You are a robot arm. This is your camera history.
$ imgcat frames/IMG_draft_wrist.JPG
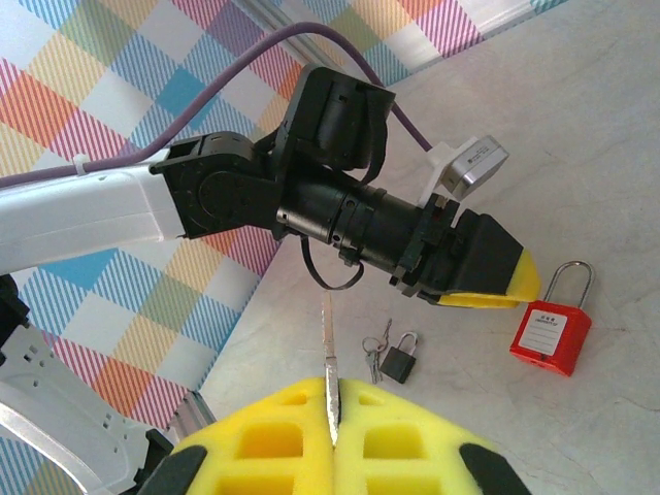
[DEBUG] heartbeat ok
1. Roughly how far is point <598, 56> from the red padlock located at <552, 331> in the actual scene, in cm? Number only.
31.9
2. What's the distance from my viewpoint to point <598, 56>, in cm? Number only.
42.0
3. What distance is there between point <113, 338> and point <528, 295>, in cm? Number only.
69.3
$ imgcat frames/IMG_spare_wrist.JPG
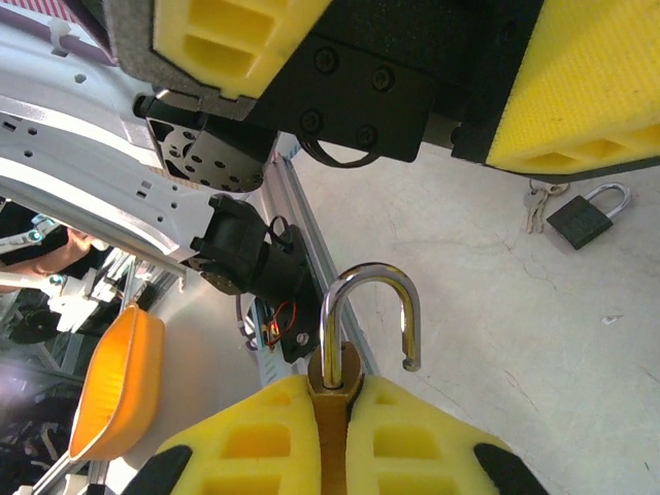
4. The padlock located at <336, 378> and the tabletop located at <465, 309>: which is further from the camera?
tabletop
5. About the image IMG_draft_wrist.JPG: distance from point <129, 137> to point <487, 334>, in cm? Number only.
67.3
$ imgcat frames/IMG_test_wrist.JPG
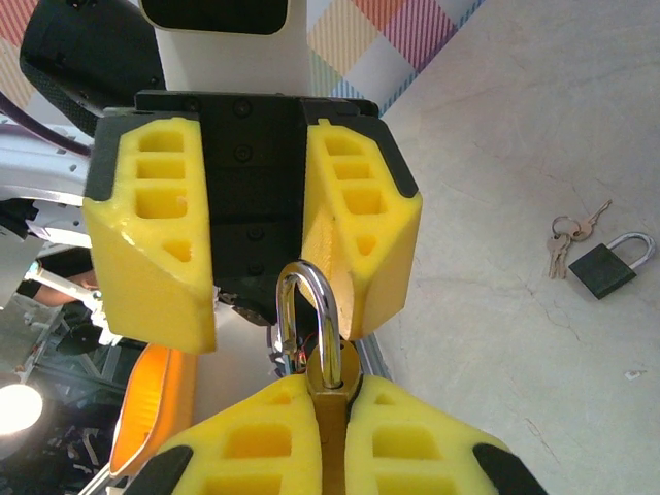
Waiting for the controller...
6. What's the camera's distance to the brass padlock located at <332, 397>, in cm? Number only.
7.8
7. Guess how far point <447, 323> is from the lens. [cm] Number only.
36.8
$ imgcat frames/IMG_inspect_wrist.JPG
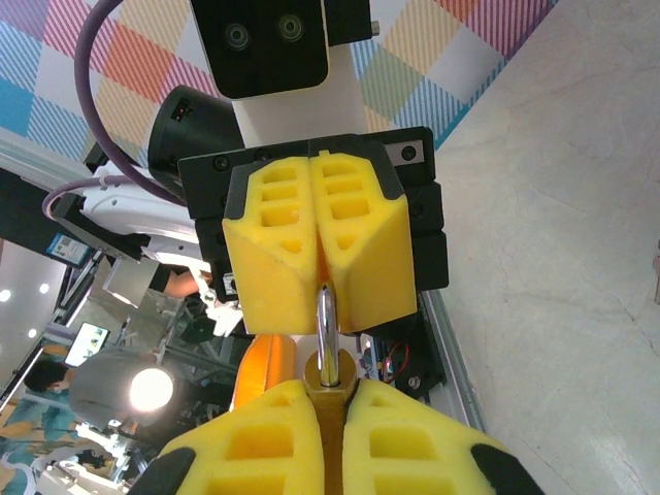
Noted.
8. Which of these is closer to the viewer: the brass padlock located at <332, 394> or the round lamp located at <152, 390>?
brass padlock
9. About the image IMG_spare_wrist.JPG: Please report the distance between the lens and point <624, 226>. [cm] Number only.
26.6
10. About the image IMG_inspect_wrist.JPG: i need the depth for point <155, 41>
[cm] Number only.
60.3
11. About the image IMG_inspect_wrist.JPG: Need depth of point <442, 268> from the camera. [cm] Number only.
16.6
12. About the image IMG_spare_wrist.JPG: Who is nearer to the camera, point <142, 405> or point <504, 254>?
point <504, 254>
